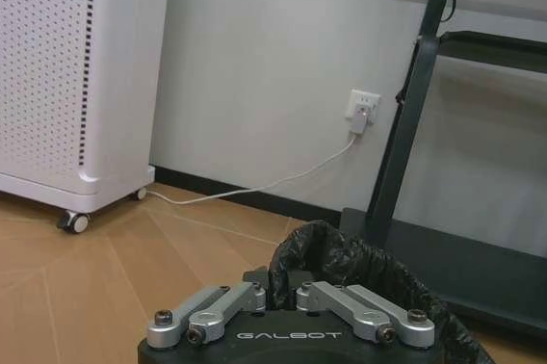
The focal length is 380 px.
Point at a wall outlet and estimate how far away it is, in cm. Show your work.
Pixel: (364, 101)
Opposite edges: (348, 103), (375, 109)
Apparent span = √((375 − 348)² + (109 − 103)²) = 28 px
True span ≈ 8.0 cm
Depth = focal length × true span ÷ apparent span = 380 × 8.0 ÷ 28 = 108.6 cm
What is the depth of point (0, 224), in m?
0.856
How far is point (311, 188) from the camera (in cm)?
121.9
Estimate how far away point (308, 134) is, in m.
1.178
